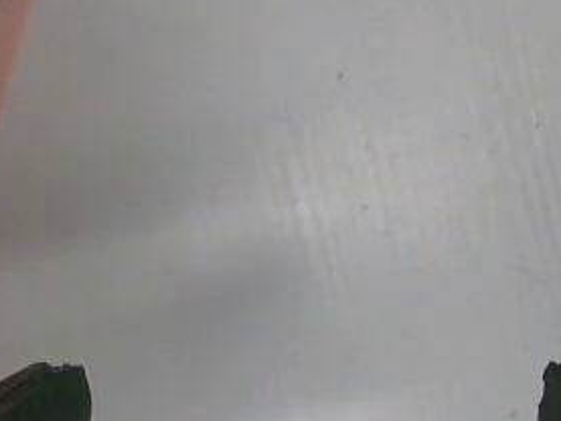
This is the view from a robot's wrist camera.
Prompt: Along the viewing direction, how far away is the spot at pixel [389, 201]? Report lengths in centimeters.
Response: About 25.6 centimeters.

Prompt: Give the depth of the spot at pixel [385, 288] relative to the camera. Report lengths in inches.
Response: About 10.2 inches.

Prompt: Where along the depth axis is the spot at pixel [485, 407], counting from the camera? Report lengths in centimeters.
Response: About 26.9 centimeters.

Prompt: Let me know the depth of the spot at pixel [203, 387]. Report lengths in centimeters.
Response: About 24.9 centimeters.

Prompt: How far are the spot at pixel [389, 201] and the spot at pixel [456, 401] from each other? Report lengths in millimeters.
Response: About 74 millimeters.

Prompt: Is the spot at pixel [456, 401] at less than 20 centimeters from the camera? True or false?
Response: False.

